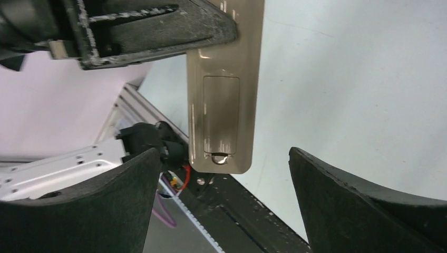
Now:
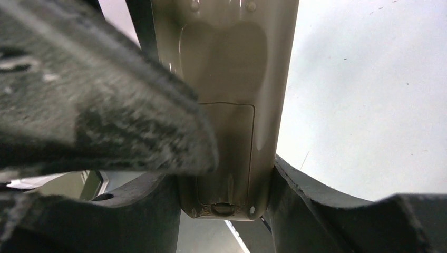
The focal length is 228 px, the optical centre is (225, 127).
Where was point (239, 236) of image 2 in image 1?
[218, 246]
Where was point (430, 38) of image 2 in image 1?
[331, 61]
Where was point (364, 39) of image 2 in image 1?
[291, 66]
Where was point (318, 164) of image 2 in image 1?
[275, 164]
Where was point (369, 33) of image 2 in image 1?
[294, 61]
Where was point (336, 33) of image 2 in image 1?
[272, 64]
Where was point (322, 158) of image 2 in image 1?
[277, 158]
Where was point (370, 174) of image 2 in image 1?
hidden
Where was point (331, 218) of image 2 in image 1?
on the gripper
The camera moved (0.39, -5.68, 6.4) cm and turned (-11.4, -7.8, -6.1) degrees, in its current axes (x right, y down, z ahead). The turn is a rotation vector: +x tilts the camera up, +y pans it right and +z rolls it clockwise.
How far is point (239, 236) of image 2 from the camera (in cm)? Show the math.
Same point in image 1: (218, 246)
Lens distortion: small
Corrected for the turn = (218, 246) rotated by (11.4, 7.8, 6.1) degrees = (239, 194)
Parallax in y = 194 - 236 = -42 px
Pixels from centre = 194 - 127 = 67 px
Depth = (focal length · move down - pixels from centre · move ahead) / parallax = (228 · (-5.68) - 67 · 6.4) / (-42) = (-1295.04 - 428.8) / (-42) = -1723.84 / (-42) = 41.0 cm
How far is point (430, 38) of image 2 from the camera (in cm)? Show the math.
Same point in image 1: (331, 61)
Lens distortion: small
Corrected for the turn = (331, 61) rotated by (11.4, 7.8, 6.1) degrees = (393, 16)
Parallax in x = 393 - 430 = -37 px
Pixels from centre = 393 - 225 = 168 px
Depth = (focal length · move right - pixels from centre · move ahead) / parallax = (228 · 0.39 - 168 · 6.4) / (-37) = (88.92 - 1075.2) / (-37) = -986.28 / (-37) = 26.7 cm
